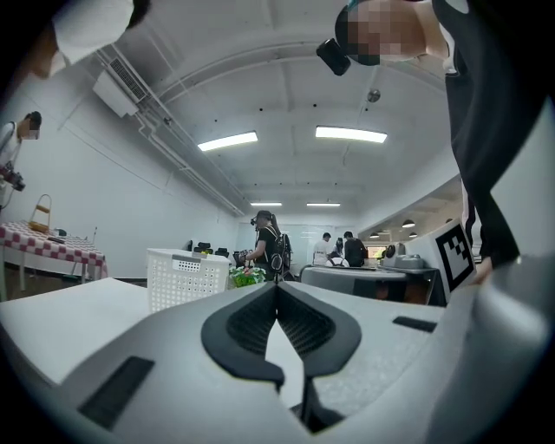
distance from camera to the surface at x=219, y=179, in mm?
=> ~4337 mm
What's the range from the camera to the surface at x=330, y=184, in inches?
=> ~183.3 in
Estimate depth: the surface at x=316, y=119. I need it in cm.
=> ~221.3 cm
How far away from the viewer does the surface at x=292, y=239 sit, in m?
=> ~5.276 m
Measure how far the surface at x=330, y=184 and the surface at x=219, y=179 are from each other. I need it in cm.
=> ~406.8 cm
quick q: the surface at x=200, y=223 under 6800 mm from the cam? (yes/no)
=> yes
